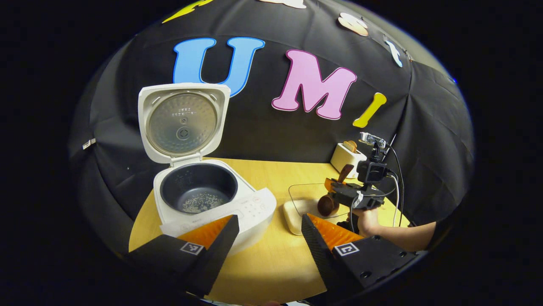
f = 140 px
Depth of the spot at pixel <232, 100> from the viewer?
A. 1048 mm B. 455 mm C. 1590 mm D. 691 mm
B

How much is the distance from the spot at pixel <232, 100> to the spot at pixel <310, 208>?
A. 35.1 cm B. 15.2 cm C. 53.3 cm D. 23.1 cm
C

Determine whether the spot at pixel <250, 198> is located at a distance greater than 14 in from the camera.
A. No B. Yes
A

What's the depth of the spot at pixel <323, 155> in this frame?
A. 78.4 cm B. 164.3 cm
A

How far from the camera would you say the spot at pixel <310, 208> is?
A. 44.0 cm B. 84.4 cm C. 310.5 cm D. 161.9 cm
A

